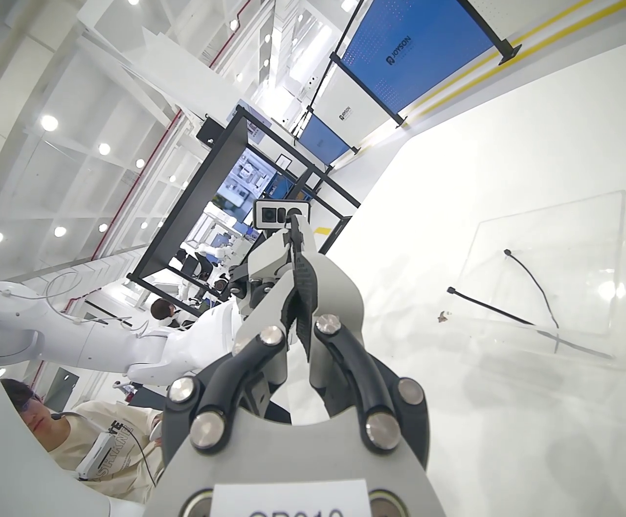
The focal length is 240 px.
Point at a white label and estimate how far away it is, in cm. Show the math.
Position in the image: (329, 498)
Edges: (212, 498), (368, 498)
Span in the image = 368 − 212 = 156 px
Physical span ≈ 3.2 cm
Depth = focal length × physical span ÷ span in the image = 240 × 3.2 ÷ 156 = 4.9 cm
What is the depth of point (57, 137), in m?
2.848
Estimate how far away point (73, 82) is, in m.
2.654
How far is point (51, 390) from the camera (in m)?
3.236
